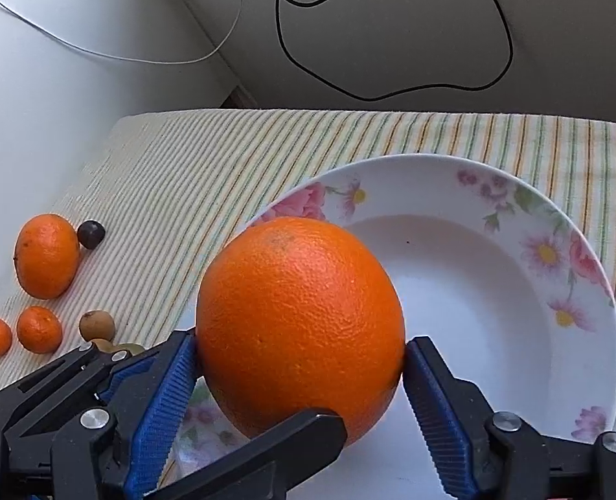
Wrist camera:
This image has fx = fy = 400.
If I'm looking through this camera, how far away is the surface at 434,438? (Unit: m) 0.087 m.
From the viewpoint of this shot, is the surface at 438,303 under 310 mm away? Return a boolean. True
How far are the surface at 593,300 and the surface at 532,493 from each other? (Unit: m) 0.083 m.
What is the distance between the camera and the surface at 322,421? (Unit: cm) 8.8 cm.
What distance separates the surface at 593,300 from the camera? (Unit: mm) 107 mm.
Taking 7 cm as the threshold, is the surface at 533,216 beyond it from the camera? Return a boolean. True
